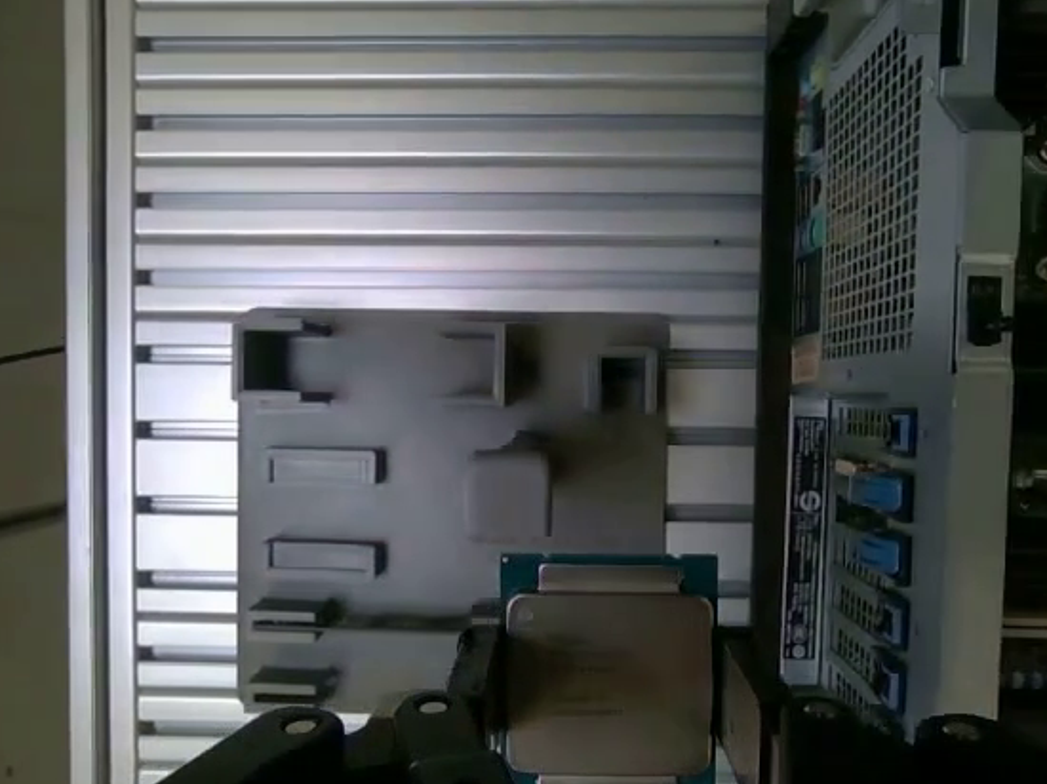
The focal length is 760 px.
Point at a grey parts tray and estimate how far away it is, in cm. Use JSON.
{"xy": [419, 444], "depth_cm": 38.1}
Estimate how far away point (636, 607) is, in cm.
15.5
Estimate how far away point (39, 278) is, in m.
1.213
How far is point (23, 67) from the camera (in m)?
1.206
